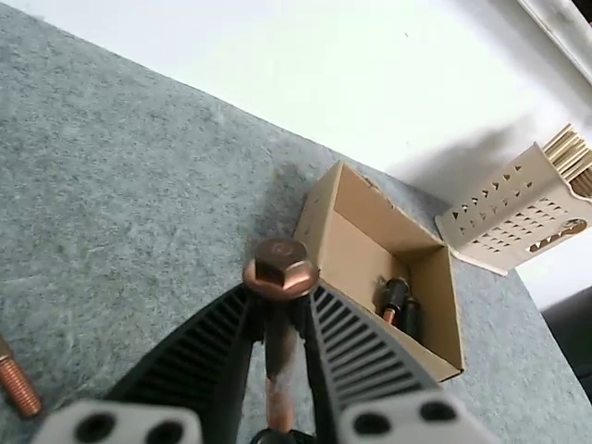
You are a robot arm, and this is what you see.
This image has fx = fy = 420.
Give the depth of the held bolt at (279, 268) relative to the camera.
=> about 11.0 centimetres
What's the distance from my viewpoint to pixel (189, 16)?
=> about 35.8 centimetres
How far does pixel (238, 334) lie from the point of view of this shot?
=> about 10.3 centimetres
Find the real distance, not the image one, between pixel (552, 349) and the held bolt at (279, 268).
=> about 60.4 centimetres
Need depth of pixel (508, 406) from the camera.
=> about 42.3 centimetres
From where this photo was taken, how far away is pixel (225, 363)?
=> about 9.4 centimetres
